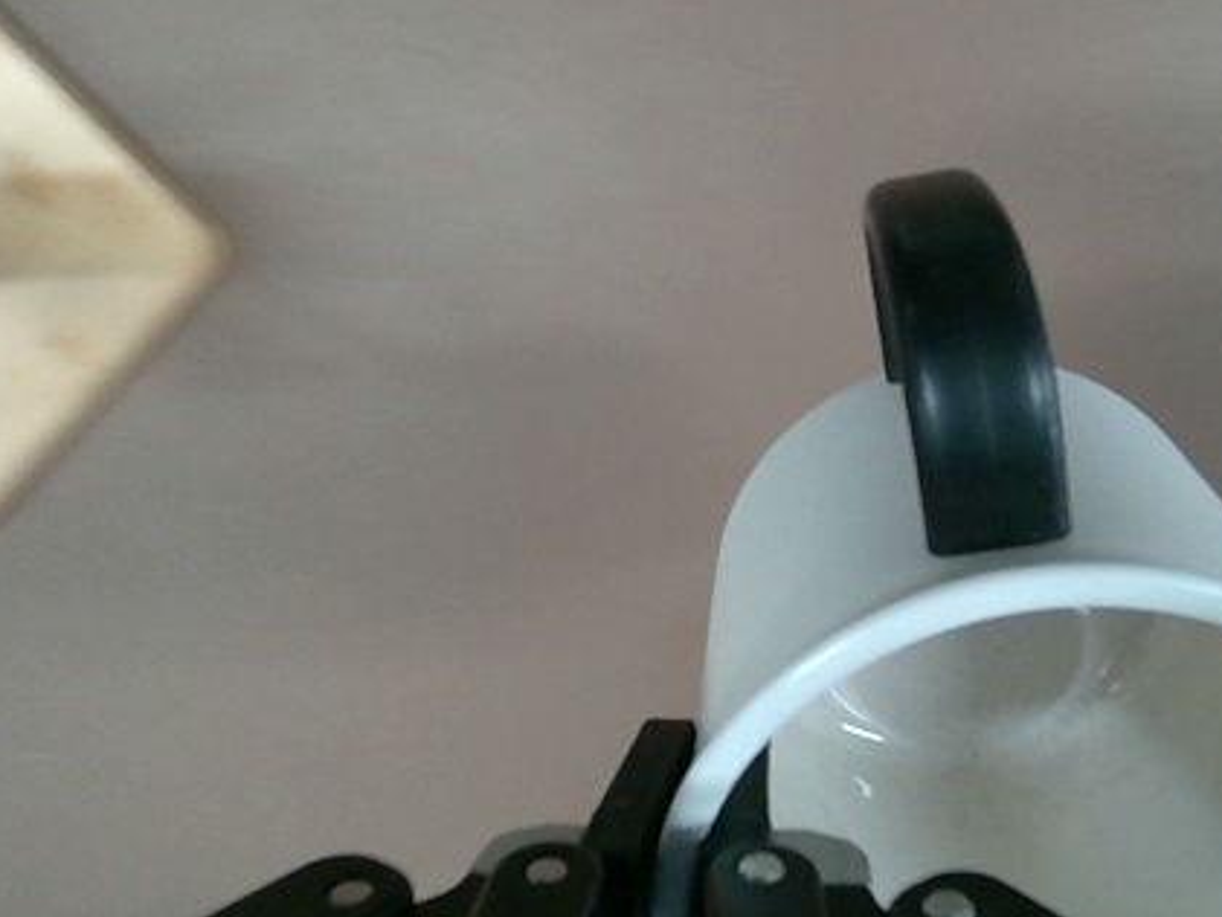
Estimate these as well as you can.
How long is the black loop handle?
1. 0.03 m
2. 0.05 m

2

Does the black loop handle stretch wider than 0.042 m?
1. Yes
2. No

2

